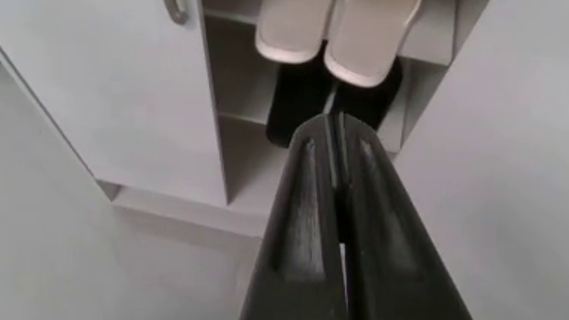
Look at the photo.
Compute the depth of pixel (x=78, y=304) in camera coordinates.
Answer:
96.2 cm
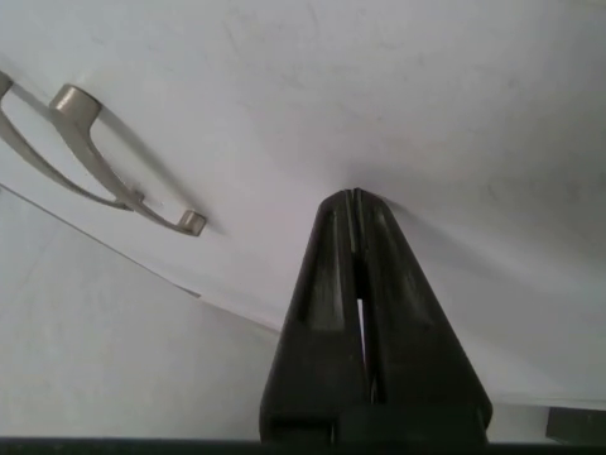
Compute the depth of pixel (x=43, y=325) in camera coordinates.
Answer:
89.1 cm
